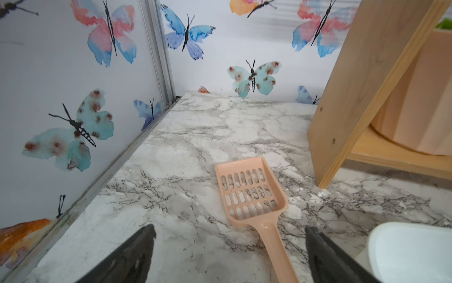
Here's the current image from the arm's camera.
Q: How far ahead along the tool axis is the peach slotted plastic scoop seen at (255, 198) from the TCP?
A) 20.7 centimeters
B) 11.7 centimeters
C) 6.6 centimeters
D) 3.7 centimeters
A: B
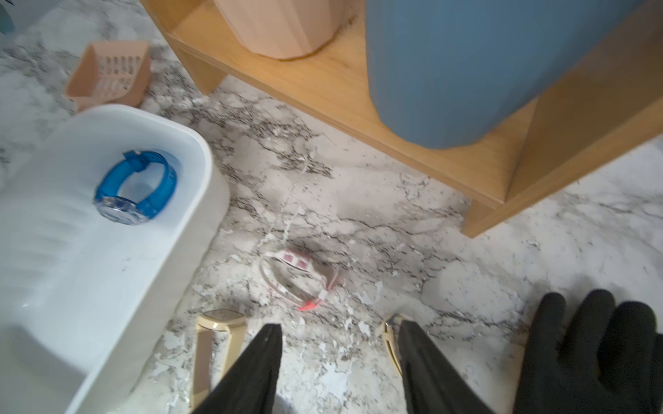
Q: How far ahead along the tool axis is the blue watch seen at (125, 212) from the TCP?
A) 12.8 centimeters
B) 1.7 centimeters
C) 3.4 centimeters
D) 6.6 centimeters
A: A
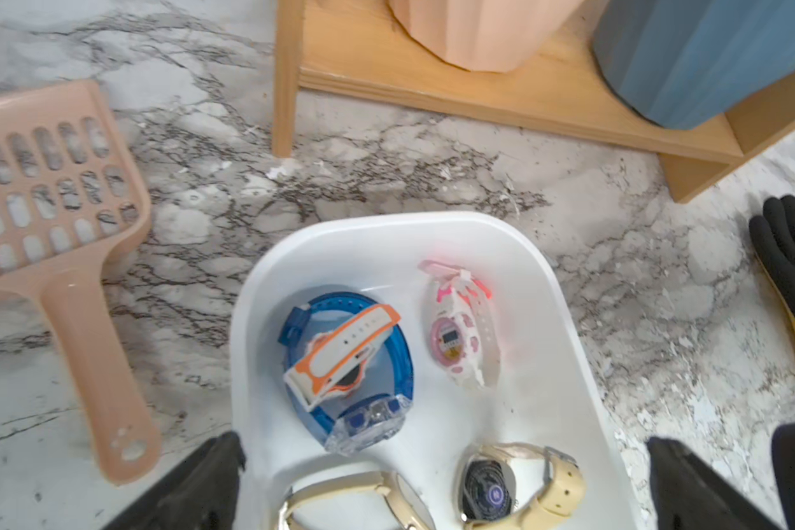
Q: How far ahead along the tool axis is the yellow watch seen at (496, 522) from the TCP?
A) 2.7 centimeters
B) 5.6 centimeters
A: B
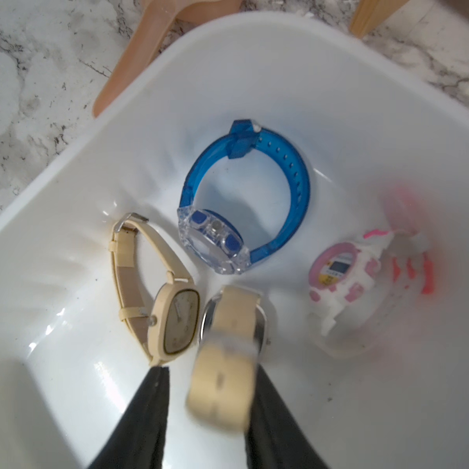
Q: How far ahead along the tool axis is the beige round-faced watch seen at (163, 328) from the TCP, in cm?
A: 2.3 centimeters
